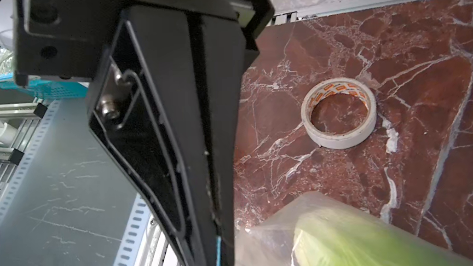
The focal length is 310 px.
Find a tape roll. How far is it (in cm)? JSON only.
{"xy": [342, 85], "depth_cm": 43.8}
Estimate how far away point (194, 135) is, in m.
0.10
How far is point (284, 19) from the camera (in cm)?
58.0
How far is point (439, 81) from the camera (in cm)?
39.6
